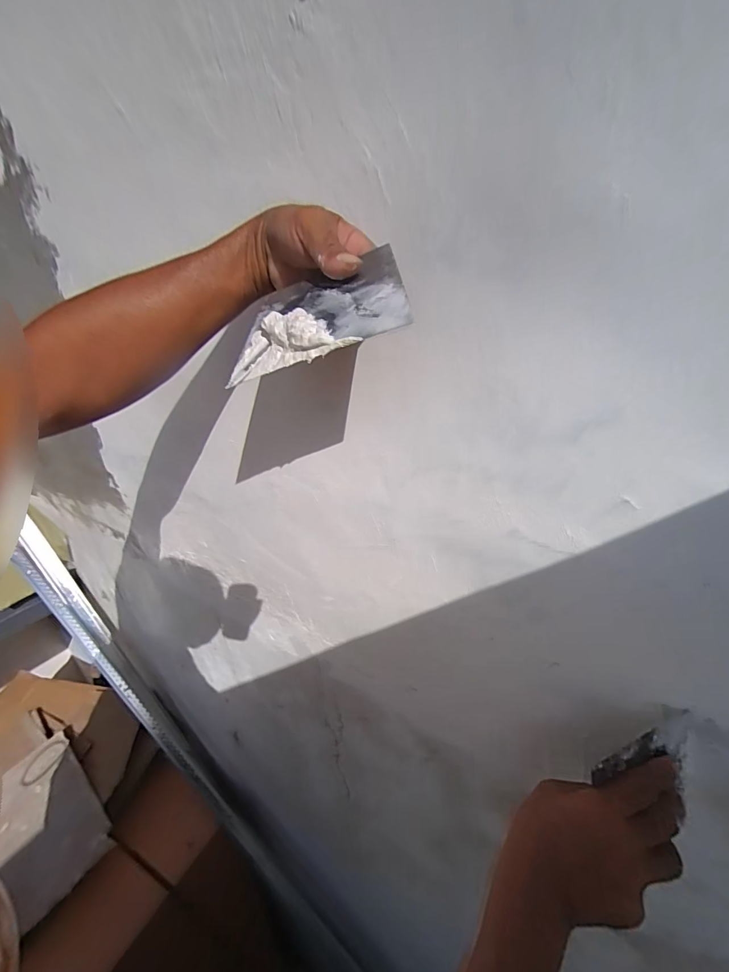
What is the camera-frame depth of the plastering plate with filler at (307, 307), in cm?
28.3
